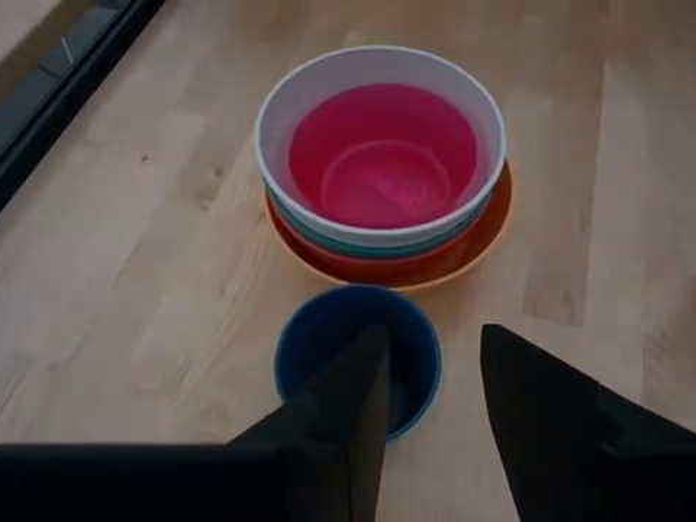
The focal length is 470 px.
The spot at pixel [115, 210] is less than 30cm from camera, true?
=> Nope.
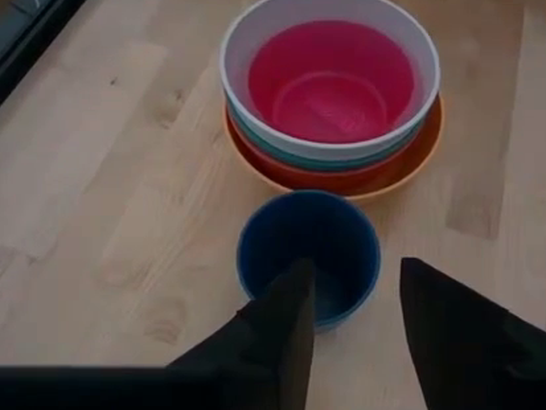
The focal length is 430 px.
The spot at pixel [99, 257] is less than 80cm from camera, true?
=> Yep.
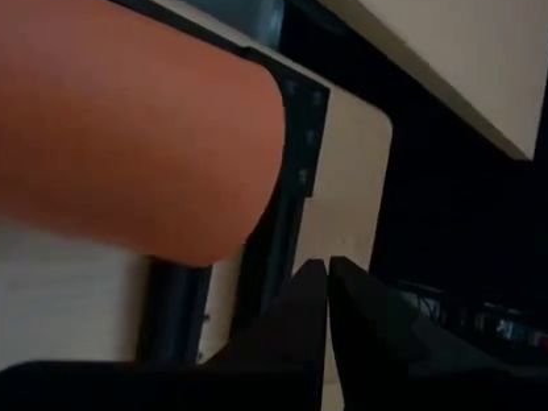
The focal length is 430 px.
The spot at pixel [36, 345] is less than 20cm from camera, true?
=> Yep.
